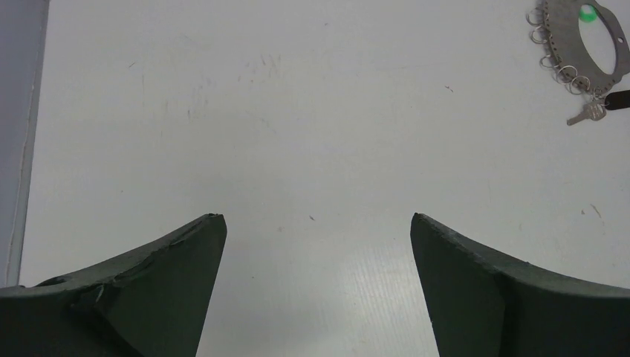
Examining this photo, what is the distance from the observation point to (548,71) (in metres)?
0.389

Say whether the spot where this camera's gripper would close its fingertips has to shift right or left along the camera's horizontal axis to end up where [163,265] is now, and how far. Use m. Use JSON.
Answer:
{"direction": "left", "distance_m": 0.044}

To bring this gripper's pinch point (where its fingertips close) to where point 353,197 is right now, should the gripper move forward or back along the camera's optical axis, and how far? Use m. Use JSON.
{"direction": "forward", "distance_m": 0.194}

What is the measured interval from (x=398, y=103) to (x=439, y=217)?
0.139 meters

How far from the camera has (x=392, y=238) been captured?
13.02 inches

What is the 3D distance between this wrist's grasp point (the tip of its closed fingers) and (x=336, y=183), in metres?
0.200

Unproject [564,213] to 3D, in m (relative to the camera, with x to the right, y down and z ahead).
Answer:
(0.260, 0.035, 0.339)

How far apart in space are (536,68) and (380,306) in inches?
13.37

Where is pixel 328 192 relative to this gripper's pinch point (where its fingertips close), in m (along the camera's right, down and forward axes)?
(0.011, -0.005, 0.195)

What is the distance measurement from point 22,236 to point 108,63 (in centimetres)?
21.5

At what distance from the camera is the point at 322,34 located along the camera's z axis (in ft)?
1.325

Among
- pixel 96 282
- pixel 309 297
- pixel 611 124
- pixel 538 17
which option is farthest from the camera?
pixel 538 17

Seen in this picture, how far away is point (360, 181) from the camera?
0.348 metres

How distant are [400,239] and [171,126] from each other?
0.282 metres

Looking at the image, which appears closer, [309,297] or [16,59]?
[309,297]

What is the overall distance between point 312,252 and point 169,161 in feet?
0.611

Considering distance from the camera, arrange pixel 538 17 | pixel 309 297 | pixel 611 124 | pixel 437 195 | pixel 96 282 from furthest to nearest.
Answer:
pixel 538 17 > pixel 611 124 > pixel 437 195 > pixel 309 297 > pixel 96 282

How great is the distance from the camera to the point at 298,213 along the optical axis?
13.30 inches

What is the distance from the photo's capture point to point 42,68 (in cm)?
38.7

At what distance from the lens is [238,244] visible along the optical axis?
0.328 metres

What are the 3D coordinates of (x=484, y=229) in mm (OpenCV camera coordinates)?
(171, 51, 334)

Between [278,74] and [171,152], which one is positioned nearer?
[171,152]

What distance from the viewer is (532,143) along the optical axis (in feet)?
1.187

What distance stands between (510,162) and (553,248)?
0.098 m

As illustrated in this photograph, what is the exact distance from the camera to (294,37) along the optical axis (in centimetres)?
40.2

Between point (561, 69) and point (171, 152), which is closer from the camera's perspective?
point (171, 152)

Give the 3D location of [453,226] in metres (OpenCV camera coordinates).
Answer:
(0.139, 0.048, 0.334)
